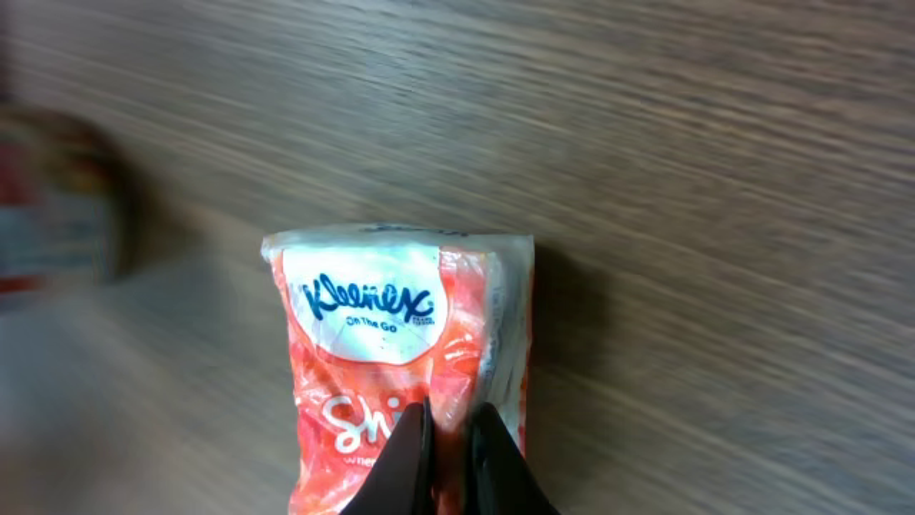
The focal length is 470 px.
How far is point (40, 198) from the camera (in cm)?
13.4
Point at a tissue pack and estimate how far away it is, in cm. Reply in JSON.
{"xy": [408, 344], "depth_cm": 9.2}
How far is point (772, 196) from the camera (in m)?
0.080
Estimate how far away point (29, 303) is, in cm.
14.4
